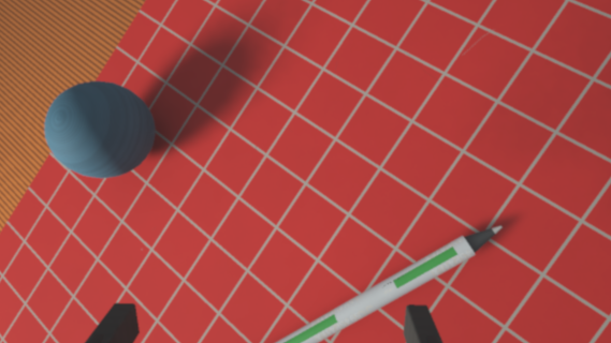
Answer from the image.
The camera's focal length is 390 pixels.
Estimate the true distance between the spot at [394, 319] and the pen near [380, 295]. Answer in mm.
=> ~13 mm
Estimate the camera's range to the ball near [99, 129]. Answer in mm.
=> ~157 mm
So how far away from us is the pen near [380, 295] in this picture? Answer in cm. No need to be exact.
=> ~14 cm
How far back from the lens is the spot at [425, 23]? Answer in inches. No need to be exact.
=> ~6 in
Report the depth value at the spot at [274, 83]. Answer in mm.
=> ~176 mm
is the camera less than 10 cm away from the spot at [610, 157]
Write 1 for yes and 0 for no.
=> 0
